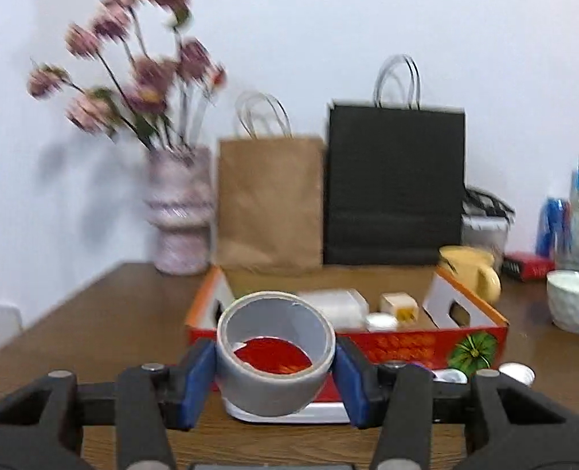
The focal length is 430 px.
(1) What is the distance between the camera and the flower vase located at x=180, y=215?
[A] 53.5 cm
[B] 77.1 cm
Solution: [B] 77.1 cm
(2) What's the depth to the brown paper bag located at x=268, y=197?
[A] 133.5 cm
[B] 81.7 cm
[C] 218.1 cm
Solution: [B] 81.7 cm
(3) Taking depth into account, what's the distance between the red cardboard box located at x=427, y=347 and the spot at pixel x=356, y=275?
[A] 22.9 cm
[B] 13.7 cm
Solution: [A] 22.9 cm
(4) At what distance from the camera does the yellow-white cube located at x=399, y=305 appear?
[A] 8.1 cm
[B] 30.0 cm
[C] 57.6 cm
[D] 15.6 cm
Solution: [C] 57.6 cm
(5) what is distance of the white container located at x=334, y=304 to the camera
[A] 30.7 cm
[B] 56.3 cm
Solution: [B] 56.3 cm
(6) The black paper bag located at x=394, y=181 and the red cardboard box located at x=427, y=347: which is further from the camera?
[A] the red cardboard box
[B] the black paper bag
Solution: [B] the black paper bag
